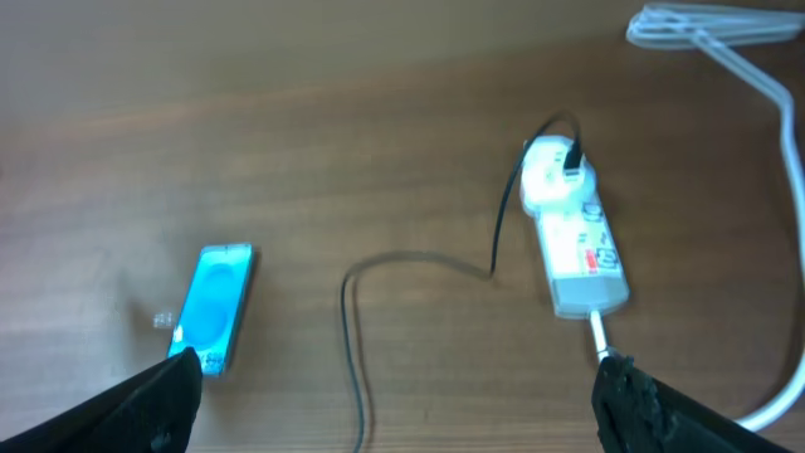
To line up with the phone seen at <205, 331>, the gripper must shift left.
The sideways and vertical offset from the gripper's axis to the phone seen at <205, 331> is 20.5 centimetres left and 20.8 centimetres down.
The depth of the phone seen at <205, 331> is 42.8 centimetres.
